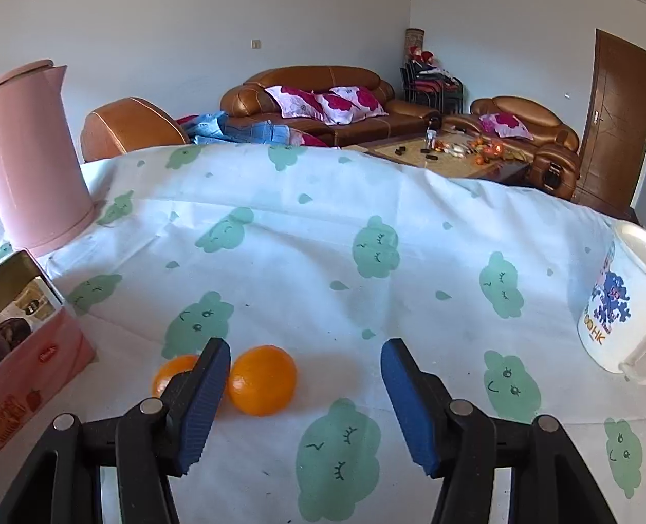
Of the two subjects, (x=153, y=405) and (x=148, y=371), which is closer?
(x=153, y=405)

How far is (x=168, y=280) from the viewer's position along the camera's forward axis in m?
0.25

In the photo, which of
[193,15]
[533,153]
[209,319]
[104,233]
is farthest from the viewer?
[533,153]

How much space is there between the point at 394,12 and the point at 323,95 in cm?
223.9

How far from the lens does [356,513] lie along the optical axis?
114 mm

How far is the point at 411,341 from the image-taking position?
203 millimetres

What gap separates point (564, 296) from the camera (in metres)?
0.23

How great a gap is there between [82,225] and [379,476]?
0.41m

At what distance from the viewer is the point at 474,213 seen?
274mm

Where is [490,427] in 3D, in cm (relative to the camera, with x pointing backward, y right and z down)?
(-6.5, 4.4, 4.2)

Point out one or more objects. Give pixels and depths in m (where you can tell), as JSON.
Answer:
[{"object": "tablecloth", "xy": [300, 258], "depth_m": 0.267}, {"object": "mug", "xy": [634, 315]}, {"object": "kettle", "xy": [31, 156]}, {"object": "pink tin", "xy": [5, 402]}]

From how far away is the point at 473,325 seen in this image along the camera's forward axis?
8.50 inches

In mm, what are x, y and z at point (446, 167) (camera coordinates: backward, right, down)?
(-1482, 636, -481)

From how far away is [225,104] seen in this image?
2297 millimetres

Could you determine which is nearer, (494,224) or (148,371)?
(148,371)

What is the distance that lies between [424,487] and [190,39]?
2.82 m

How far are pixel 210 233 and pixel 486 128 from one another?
3.24 metres

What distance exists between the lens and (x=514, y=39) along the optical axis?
8.448ft
